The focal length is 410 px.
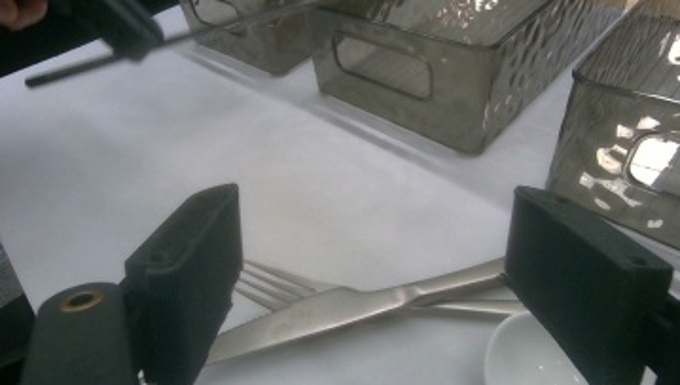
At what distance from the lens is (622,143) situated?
0.19m

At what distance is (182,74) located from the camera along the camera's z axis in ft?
1.31

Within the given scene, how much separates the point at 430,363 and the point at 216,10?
0.34 meters

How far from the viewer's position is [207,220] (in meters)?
0.08

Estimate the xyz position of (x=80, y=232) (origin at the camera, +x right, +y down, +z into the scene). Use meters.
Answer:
(-0.170, 0.026, 0.267)

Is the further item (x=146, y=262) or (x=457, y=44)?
(x=457, y=44)

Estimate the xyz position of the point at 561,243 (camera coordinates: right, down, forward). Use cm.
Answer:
(4.4, 1.0, 8.2)

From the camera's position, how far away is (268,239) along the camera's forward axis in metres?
0.24

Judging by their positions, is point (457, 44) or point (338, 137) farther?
point (338, 137)

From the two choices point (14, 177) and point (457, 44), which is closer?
point (457, 44)

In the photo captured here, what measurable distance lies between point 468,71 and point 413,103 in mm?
52

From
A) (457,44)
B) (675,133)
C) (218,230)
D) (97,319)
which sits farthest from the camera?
(457,44)

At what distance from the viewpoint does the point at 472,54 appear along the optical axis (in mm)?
217

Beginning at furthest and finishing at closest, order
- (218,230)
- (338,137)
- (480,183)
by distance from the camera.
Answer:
(338,137)
(480,183)
(218,230)

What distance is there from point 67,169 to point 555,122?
0.36 metres

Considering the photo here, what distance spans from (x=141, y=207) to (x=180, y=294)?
0.773 ft

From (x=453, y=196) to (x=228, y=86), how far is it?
0.767ft

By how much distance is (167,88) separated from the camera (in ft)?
1.27

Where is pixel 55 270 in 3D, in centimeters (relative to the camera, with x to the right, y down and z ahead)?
(-17.1, 4.7, 24.6)

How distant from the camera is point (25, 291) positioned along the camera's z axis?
23.8 cm

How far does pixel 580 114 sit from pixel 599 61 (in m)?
0.04

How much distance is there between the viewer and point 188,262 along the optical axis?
70mm

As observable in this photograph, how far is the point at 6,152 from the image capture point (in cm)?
34.4
